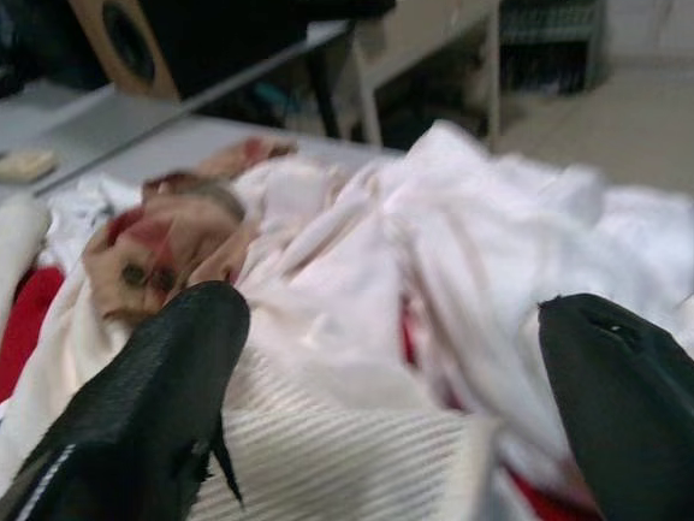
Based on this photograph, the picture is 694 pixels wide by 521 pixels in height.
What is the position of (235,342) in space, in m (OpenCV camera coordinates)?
(-0.022, 0.016, 0.098)

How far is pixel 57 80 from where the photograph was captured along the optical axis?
0.944 metres

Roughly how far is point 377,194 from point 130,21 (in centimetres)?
56.5

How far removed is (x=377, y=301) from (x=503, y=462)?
73mm

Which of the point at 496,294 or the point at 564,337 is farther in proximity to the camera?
the point at 496,294

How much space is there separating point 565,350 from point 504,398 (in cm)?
8.2

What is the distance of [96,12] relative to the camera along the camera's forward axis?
71.6cm

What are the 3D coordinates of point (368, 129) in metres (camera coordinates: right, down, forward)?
(0.043, -0.260, 0.981)

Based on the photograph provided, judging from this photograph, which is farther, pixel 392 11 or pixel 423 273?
pixel 392 11

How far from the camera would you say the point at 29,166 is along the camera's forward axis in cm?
59.8

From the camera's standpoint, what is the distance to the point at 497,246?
19.3 cm

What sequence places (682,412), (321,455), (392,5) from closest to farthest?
(682,412) → (321,455) → (392,5)

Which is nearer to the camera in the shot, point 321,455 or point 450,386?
point 321,455

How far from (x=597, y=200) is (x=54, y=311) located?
31.4cm

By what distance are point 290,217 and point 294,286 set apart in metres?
0.118

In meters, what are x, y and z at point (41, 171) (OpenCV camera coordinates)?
(-0.371, -0.108, 0.596)

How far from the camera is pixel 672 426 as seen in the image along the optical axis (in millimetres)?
61

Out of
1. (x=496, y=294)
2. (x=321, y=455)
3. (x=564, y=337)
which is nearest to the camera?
(x=564, y=337)

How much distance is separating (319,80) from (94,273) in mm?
758

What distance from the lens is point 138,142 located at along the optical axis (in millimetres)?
628

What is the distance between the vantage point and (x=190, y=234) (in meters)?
0.231

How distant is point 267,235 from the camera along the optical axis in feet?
0.788

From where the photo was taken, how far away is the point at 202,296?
0.092 m
